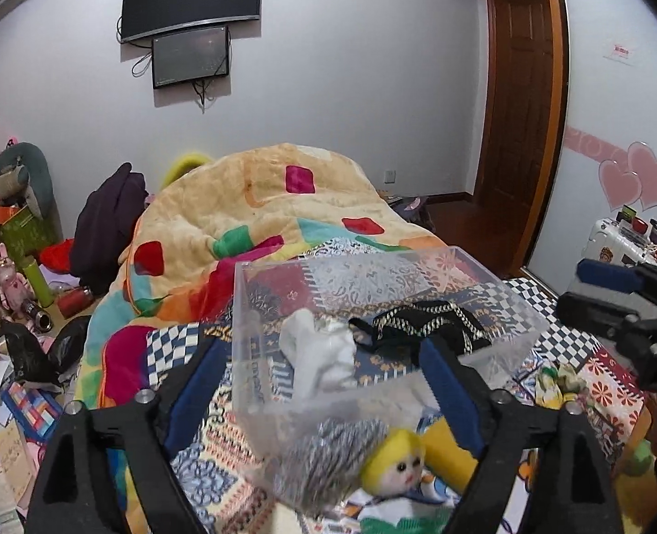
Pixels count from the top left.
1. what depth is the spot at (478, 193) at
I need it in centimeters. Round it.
The range from the camera to the spot at (478, 193) is 209 centimeters.
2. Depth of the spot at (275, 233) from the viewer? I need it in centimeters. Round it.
The camera sees the spot at (275, 233) at a depth of 58 centimeters.
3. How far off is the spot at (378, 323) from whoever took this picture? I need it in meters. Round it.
The depth of the spot at (378, 323) is 0.26 meters.
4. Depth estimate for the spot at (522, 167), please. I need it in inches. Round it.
The spot at (522, 167) sits 62 inches from the camera.
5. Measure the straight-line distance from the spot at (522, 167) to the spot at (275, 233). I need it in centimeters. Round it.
The segment joining the spot at (522, 167) and the spot at (275, 233) has a length of 192 centimeters.
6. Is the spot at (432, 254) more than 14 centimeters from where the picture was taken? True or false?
true
